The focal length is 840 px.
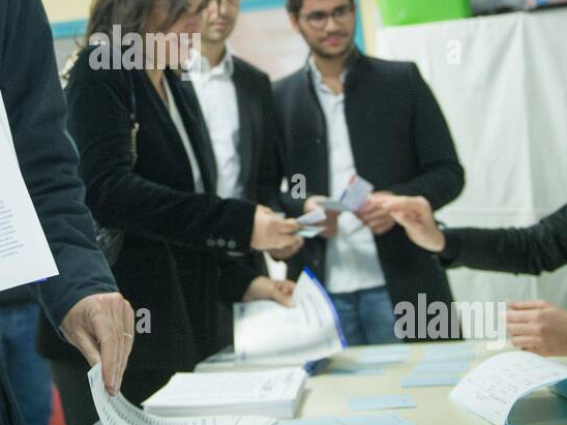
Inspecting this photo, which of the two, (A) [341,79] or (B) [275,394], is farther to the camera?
(A) [341,79]

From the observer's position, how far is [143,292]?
1.42 metres

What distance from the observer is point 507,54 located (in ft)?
9.52

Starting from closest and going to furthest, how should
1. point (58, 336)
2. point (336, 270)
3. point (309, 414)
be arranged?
point (309, 414), point (58, 336), point (336, 270)

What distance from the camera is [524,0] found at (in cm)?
285

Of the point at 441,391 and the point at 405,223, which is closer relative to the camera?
the point at 441,391

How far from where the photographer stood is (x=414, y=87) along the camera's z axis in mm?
2187

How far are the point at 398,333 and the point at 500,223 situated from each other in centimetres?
112

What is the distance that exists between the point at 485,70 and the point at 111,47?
1.80 m

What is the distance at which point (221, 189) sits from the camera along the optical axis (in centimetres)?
175

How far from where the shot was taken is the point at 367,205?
69.5 inches

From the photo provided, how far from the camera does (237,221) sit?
1419 millimetres

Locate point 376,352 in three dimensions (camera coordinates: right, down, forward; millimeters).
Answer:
(153, 236, 1534)

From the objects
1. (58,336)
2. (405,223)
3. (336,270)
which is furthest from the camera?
(336,270)

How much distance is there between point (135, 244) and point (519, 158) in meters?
1.86

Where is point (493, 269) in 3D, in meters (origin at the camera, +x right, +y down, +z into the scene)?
(0.39, 0.10, 1.73)

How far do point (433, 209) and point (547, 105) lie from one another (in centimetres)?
112

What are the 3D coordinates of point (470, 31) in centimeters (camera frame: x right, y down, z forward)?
(63, -62, 292)

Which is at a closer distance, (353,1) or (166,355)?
(166,355)

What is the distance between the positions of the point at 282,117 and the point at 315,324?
0.89 metres

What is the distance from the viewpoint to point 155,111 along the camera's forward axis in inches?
57.1

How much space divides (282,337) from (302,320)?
4 centimetres

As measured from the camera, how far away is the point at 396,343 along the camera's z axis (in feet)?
5.84
